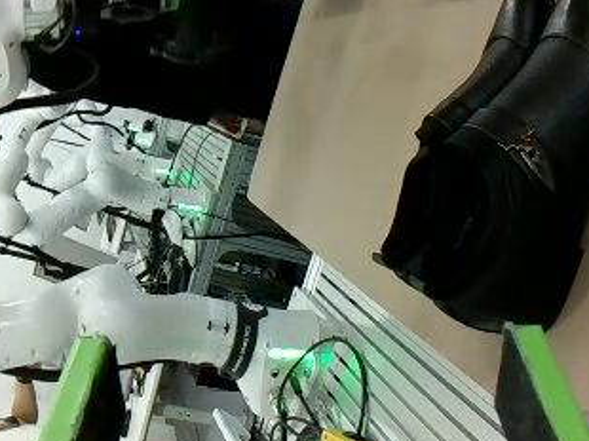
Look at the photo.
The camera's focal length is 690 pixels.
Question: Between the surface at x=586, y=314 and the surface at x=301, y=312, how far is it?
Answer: 75.1 centimeters

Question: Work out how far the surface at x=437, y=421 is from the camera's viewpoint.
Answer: 79.3 centimeters

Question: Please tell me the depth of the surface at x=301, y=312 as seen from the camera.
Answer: 116.1 centimeters

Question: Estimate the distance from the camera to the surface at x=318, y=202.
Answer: 93.8 centimeters

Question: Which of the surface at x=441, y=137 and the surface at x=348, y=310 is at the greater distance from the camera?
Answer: the surface at x=348, y=310

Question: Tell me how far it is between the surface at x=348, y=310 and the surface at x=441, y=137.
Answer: 61.8 centimeters

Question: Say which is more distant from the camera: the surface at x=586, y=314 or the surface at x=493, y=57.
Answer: the surface at x=493, y=57

